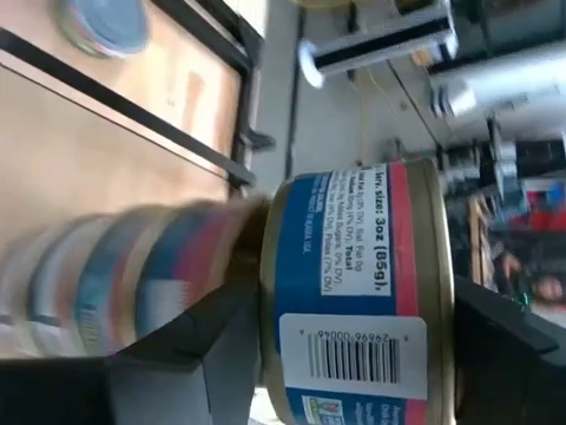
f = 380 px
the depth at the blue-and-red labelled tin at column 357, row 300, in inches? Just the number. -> 3.2
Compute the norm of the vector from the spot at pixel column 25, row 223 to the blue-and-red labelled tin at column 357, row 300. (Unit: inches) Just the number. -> 8.7
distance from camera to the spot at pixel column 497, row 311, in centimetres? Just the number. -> 7.0
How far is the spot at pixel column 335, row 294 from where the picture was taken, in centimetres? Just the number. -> 8.3
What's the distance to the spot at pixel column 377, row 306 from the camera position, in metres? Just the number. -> 0.080
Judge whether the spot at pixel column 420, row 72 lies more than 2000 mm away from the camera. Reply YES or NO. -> YES
